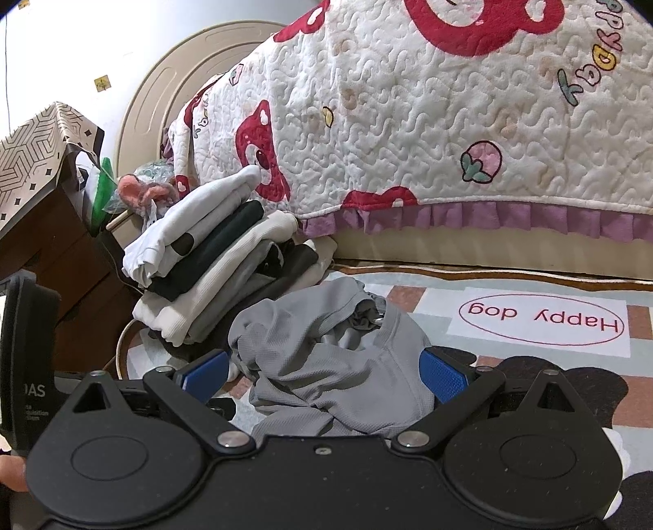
quilted cover pixel: <449, 122>
the point at <288, 271> distance from viewpoint: 61.8cm
